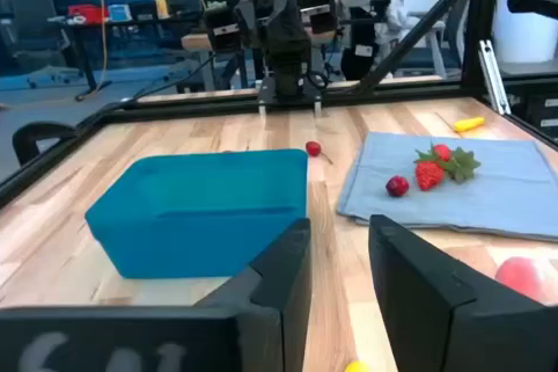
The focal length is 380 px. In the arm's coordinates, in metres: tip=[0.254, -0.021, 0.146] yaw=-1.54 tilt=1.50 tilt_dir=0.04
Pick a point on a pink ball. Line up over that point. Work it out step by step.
Pink ball: at (516, 274)
Where the gripper would land: below the image
Error right in the image ~ 0.145 m
Error up in the image ~ 0.135 m
Image right, in the arm's axes = (cos(yaw), sin(yaw)) = (cos(-1.54), sin(-1.54)) = (0.031, -1.000)
Image up, in the arm's axes = (-sin(yaw), cos(yaw)) = (1.000, 0.031)
Move = error right * image right + error up * image up = 0.145 * (0.031, -1.000) + 0.135 * (1.000, 0.031) = (0.139, -0.141) m
Target = tip + move = (0.254, -0.021) + (0.139, -0.141) = (0.393, -0.162) m
Length of the move = sqrt(0.139**2 + (-0.141)**2) = 0.198 m
Lined up to begin with (within 0.02 m)? 0.198 >= 0.02, so no
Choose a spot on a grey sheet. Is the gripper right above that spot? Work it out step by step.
Grey sheet: at (514, 203)
Where the gripper would land: below the image
Error right in the image ~ 0.205 m
Error up in the image ~ 0.255 m
Image right, in the arm's axes = (cos(yaw), sin(yaw)) = (cos(-1.54), sin(-1.54)) = (0.031, -1.000)
Image up, in the arm's axes = (-sin(yaw), cos(yaw)) = (1.000, 0.031)
Move = error right * image right + error up * image up = 0.205 * (0.031, -1.000) + 0.255 * (1.000, 0.031) = (0.261, -0.197) m
Target = tip + move = (0.254, -0.021) + (0.261, -0.197) = (0.515, -0.218) m
Length of the move = sqrt(0.261**2 + (-0.197)**2) = 0.327 m
Lined up (within 0.02 m)? 0.327 >= 0.02, so no
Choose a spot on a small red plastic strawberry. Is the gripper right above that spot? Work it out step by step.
Small red plastic strawberry: at (430, 174)
Where the gripper would land: below the image
Error right in the image ~ 0.129 m
Error up in the image ~ 0.305 m
Image right, in the arm's axes = (cos(yaw), sin(yaw)) = (cos(-1.54), sin(-1.54)) = (0.031, -1.000)
Image up, in the arm's axes = (-sin(yaw), cos(yaw)) = (1.000, 0.031)
Move = error right * image right + error up * image up = 0.129 * (0.031, -1.000) + 0.305 * (1.000, 0.031) = (0.309, -0.120) m
Target = tip + move = (0.254, -0.021) + (0.309, -0.120) = (0.563, -0.141) m
Length of the move = sqrt(0.309**2 + (-0.120)**2) = 0.331 m
Lined up (within 0.02 m)? 0.331 >= 0.02, so no
